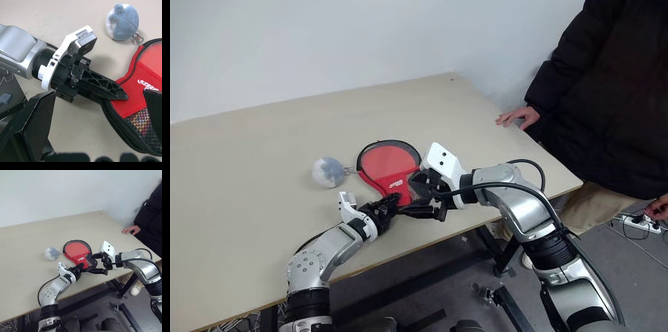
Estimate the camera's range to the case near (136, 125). ~17.6 cm
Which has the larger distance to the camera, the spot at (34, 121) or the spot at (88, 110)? the spot at (88, 110)
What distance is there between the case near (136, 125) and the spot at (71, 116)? ~9.8 cm
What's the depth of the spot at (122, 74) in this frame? ~24.4 cm
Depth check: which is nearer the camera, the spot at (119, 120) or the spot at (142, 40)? the spot at (119, 120)
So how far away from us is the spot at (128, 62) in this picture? ~25.8 cm
